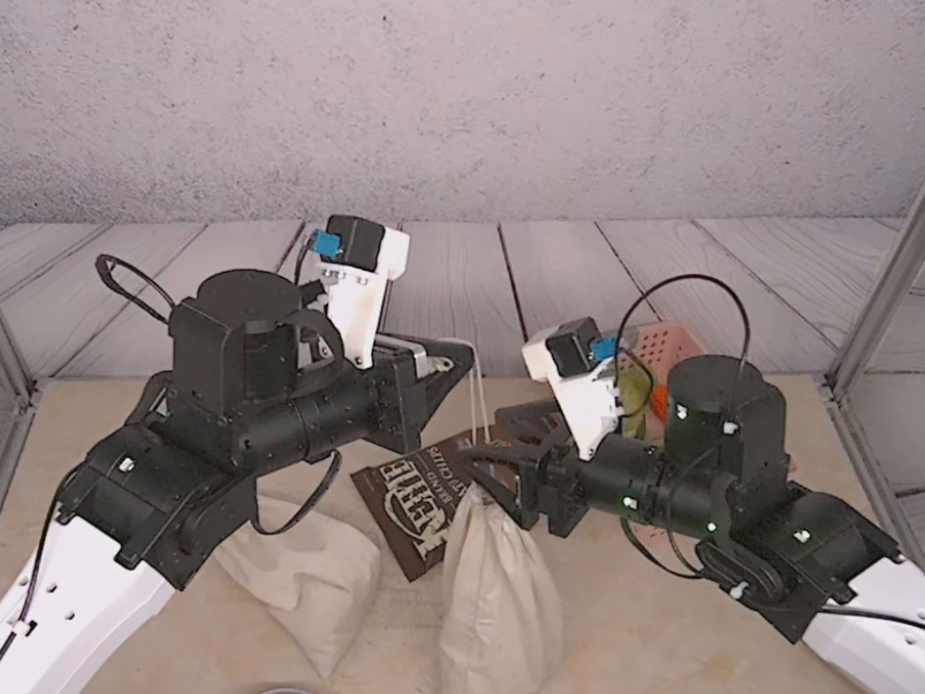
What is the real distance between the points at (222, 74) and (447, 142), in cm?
26.0
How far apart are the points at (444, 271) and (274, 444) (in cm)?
67.3
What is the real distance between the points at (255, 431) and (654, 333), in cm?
83.3
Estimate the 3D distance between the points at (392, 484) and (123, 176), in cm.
49.1
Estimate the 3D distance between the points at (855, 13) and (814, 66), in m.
0.059
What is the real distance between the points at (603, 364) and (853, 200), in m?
0.676
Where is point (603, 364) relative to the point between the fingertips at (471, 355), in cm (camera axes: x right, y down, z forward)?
8.5, 1.0, -3.4
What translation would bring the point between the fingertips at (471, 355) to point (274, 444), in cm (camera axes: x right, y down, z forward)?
-12.8, 6.3, -10.6
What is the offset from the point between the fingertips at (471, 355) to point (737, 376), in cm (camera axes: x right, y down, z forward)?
15.5, 2.2, -8.7
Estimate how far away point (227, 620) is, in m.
0.964
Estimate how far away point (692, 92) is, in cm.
95.7
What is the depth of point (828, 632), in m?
0.500
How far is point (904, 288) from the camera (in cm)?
111.9
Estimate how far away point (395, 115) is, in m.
0.980
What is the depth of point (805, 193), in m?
1.054
